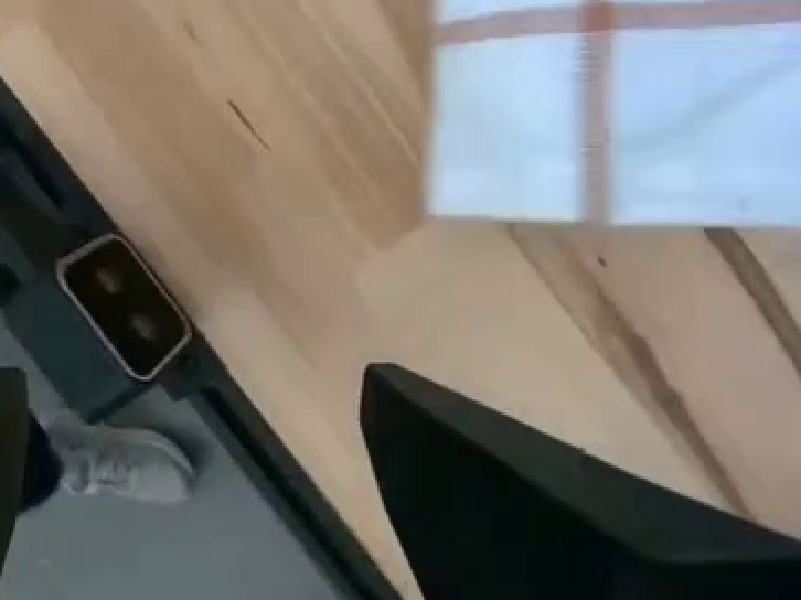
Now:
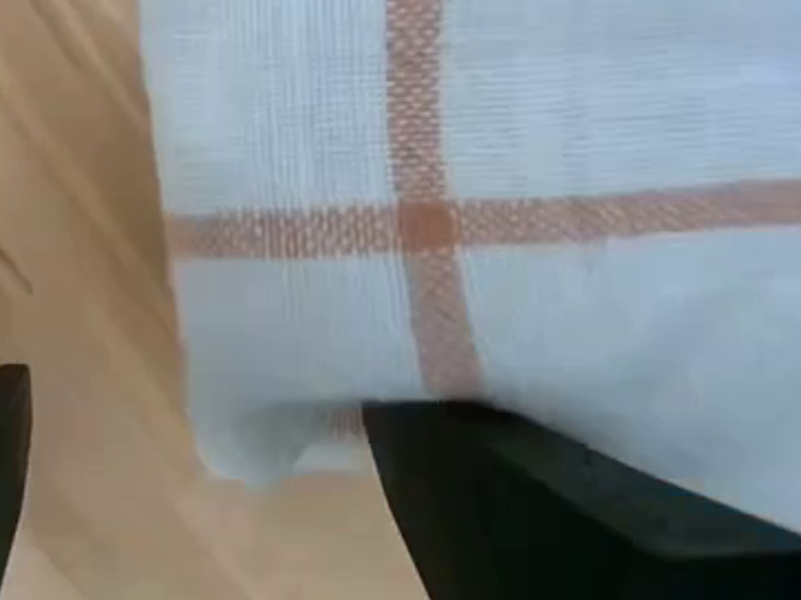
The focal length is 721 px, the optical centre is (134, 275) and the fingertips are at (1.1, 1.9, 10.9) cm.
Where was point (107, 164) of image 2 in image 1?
[315, 72]
